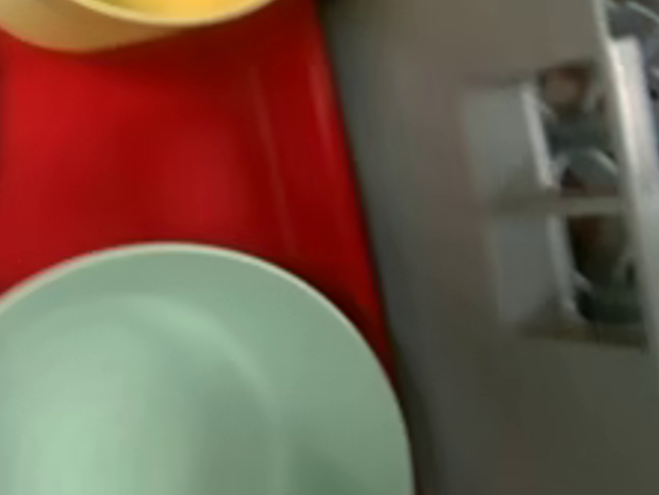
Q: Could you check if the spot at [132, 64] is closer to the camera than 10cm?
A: No.
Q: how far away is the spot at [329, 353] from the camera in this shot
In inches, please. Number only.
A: 9.1
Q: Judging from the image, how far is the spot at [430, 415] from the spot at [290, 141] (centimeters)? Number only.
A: 8.6
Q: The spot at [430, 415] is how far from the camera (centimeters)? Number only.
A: 27.2
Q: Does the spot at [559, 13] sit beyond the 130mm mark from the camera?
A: Yes.
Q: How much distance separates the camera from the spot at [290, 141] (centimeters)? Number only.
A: 26.2
